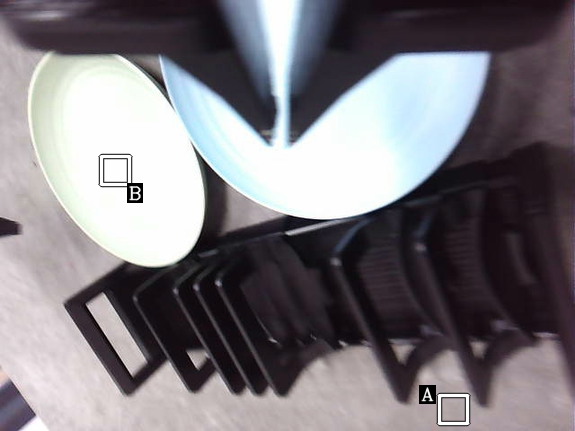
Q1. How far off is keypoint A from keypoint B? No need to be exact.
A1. 366 millimetres

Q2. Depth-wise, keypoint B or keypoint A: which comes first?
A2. Keypoint A

